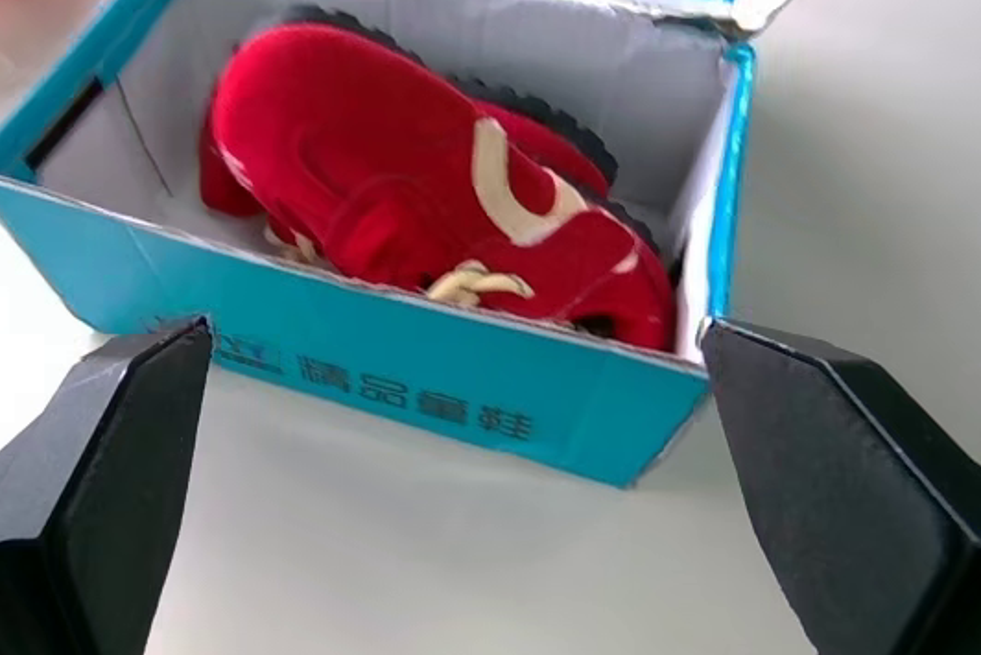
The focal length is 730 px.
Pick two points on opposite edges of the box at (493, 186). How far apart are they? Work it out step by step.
Real span ≈ 21.4 cm
Endpoints: (53, 71), (732, 249)
Span in pixels = √((732 - 53)² + (249 - 71)²) = 702 px
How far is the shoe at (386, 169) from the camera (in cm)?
22.4
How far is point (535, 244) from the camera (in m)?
0.22
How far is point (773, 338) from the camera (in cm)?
8.8
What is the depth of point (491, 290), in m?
0.22
